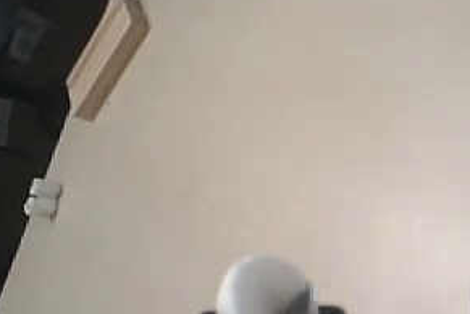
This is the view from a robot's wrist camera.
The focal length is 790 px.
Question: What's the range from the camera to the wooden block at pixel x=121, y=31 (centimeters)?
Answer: about 70.1 cm

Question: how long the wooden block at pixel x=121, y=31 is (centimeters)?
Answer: about 12.1 cm

